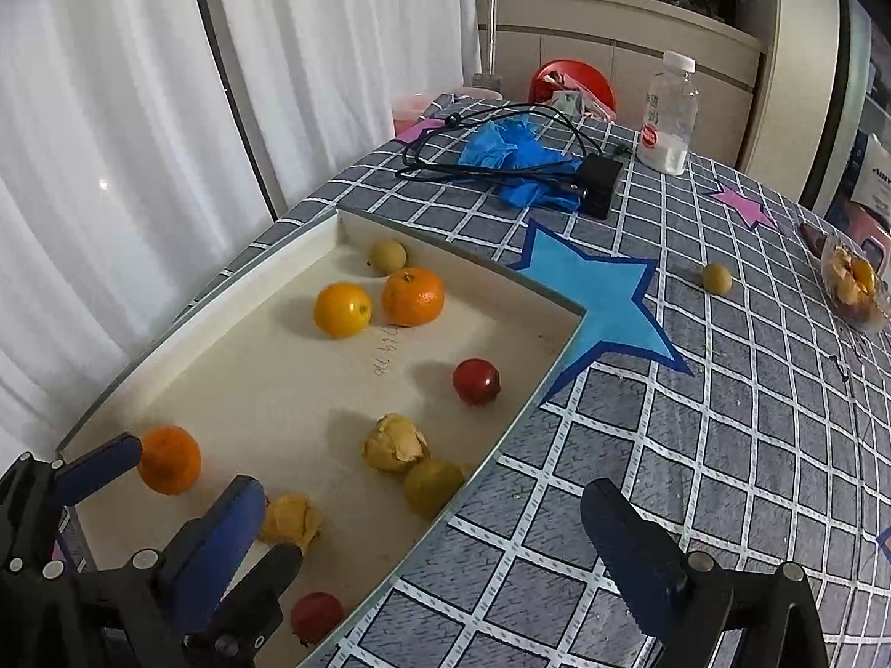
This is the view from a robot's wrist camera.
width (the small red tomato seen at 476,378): 24 millimetres.
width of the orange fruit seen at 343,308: 36 millimetres.
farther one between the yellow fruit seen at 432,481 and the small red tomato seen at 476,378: The small red tomato.
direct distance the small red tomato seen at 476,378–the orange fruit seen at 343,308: 90 millimetres.
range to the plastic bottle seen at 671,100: 279 millimetres.
